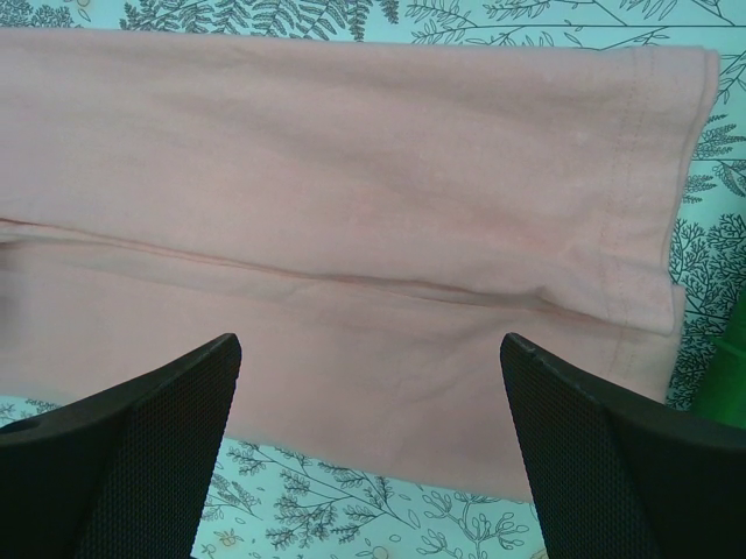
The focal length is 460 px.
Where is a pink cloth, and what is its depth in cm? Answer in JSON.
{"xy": [368, 210], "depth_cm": 22.8}
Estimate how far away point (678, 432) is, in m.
0.070
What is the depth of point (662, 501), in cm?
6.5
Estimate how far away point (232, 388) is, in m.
0.142
